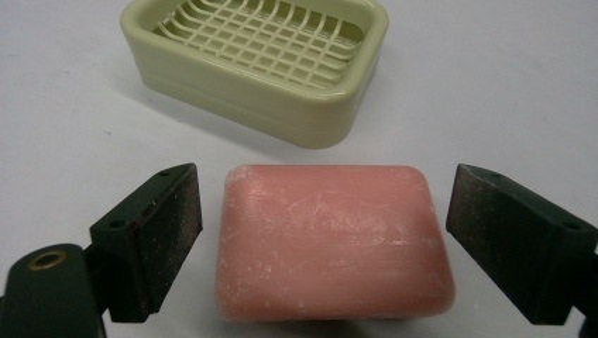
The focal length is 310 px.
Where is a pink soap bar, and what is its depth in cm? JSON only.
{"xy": [333, 251], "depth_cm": 9.7}
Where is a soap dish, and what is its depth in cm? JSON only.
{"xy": [267, 61], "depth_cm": 16.2}
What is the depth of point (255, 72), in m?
0.132
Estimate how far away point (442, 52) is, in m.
0.195
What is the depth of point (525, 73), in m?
0.190
